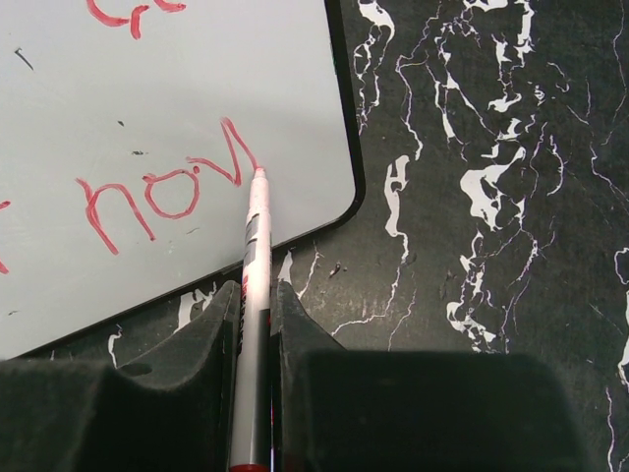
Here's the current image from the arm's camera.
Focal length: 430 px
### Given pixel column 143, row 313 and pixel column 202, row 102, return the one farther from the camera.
pixel column 143, row 313

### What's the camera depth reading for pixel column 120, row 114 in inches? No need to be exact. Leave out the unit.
6

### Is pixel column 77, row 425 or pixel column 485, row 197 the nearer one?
pixel column 77, row 425

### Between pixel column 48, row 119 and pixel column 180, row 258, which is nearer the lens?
pixel column 48, row 119

